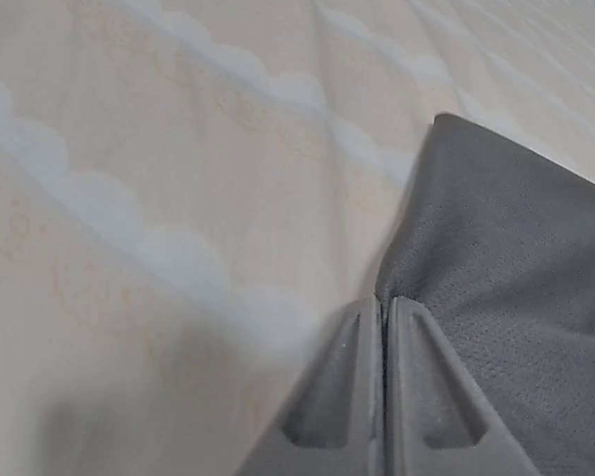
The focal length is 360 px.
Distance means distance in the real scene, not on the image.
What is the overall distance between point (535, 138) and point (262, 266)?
176 mm

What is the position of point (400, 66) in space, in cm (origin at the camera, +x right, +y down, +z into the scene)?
(5.1, -8.7, 16.6)

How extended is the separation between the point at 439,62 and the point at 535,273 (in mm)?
127

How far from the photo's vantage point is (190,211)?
10.5 centimetres

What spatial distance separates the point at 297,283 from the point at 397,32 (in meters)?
0.158

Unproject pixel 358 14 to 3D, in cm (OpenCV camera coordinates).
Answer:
(3.0, -12.4, 17.5)

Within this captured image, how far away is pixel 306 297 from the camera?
104mm

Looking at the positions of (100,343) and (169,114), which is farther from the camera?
(169,114)

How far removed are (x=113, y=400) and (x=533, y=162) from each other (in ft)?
0.621

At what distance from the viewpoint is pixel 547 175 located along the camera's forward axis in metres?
0.154

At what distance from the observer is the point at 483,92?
0.181 m

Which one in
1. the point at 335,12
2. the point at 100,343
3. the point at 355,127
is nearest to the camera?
the point at 100,343

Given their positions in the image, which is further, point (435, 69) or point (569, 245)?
point (435, 69)

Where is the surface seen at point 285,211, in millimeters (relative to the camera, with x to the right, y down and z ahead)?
(-4, -8, 114)

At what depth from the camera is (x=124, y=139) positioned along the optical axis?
0.352ft

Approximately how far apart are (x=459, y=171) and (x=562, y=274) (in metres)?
0.067

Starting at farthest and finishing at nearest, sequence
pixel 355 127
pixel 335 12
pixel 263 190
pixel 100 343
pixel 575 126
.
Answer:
pixel 575 126, pixel 335 12, pixel 355 127, pixel 263 190, pixel 100 343

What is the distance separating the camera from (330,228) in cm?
11.5

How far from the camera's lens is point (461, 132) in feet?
0.490

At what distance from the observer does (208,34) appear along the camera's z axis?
0.445 feet

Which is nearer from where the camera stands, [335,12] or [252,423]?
[252,423]

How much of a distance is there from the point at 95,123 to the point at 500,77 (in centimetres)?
22.9

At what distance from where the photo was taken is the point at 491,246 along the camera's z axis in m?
0.129
